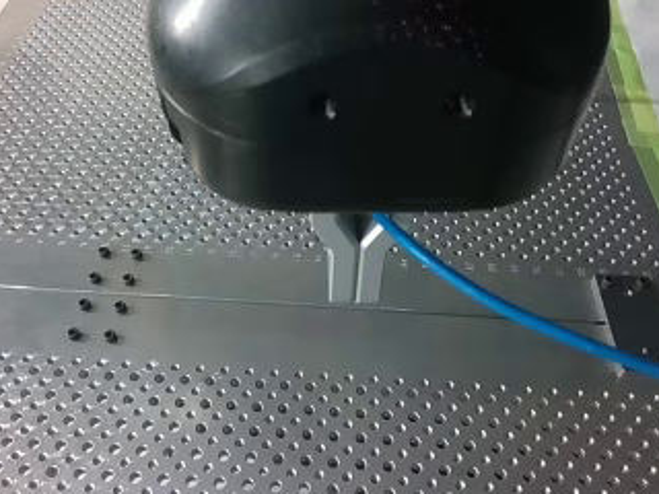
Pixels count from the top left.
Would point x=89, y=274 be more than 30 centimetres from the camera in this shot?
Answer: Yes.
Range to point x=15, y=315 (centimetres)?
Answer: 52.1 centimetres.
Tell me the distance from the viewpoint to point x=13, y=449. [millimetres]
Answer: 445 millimetres.
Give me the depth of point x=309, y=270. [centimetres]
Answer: 56.8 centimetres.
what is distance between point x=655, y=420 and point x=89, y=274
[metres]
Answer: 0.479 metres.
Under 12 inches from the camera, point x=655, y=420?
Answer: No.
